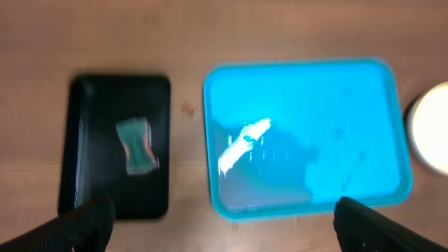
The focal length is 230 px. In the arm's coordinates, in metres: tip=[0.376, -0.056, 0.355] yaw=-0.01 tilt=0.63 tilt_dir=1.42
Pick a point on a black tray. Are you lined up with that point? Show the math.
Black tray: pixel (110, 99)
Spot straight below the gripper: (205, 174)
Error right in the image ≈ -0.192 m
Error up in the image ≈ 0.147 m
Image right, in the arm's axes = (cos(yaw), sin(yaw)) = (cos(-0.01), sin(-0.01)) = (1.000, -0.010)
Image up, in the arm's axes = (-sin(yaw), cos(yaw)) = (0.010, 1.000)
Move = error right * image right + error up * image up = -0.192 * (1.000, -0.010) + 0.147 * (0.010, 1.000) = (-0.191, 0.149) m
Target = tip + move = (0.376, -0.056) + (-0.191, 0.149) = (0.185, 0.093) m
Length of the move = sqrt((-0.191)^2 + 0.149^2) = 0.242 m
Lined up (within 0.02 m)? 0.242 >= 0.02, so no
